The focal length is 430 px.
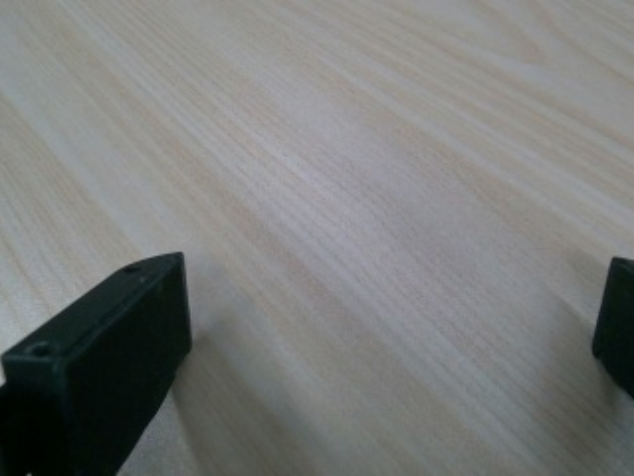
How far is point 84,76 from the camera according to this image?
0.469 feet

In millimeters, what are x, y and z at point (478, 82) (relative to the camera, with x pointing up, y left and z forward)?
(49, -51, 133)

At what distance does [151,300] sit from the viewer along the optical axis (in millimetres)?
72

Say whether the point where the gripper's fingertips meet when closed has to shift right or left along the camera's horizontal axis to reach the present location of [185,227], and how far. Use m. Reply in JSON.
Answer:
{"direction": "left", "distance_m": 0.051}

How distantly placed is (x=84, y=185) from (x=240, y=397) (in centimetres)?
7.4

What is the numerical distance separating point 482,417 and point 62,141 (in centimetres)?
13.5

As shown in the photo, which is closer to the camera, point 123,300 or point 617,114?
point 123,300

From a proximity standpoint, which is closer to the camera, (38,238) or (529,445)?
(529,445)

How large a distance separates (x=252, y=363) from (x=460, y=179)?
0.072 m

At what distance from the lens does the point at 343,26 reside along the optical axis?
148mm

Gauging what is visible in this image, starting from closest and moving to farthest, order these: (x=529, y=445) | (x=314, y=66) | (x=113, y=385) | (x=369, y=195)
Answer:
(x=113, y=385) → (x=529, y=445) → (x=369, y=195) → (x=314, y=66)

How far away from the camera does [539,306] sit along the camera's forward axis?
9.9cm

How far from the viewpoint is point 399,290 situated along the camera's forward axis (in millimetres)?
103

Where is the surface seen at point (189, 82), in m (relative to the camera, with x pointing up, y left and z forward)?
(0.049, 0.040, 0.139)

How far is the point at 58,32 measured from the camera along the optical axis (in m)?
0.154

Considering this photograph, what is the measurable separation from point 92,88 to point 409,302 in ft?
0.388

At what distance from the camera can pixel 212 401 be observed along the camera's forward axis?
3.74 inches

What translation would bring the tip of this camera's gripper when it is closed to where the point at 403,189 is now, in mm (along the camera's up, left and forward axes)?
(20, -7, 5)

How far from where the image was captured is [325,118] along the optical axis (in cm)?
12.9

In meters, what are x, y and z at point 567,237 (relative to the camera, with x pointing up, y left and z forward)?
(0.000, -0.065, 0.107)

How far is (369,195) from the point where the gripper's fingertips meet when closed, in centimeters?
1.9

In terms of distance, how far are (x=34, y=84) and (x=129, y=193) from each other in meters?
0.058

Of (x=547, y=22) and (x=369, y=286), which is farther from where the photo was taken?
(x=547, y=22)

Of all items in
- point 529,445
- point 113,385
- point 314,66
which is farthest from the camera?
point 314,66

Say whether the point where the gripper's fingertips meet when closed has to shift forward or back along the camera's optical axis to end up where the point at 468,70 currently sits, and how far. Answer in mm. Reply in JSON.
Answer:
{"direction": "forward", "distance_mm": 24}

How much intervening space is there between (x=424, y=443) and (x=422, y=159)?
7.3 cm

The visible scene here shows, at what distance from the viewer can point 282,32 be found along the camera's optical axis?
0.484 feet
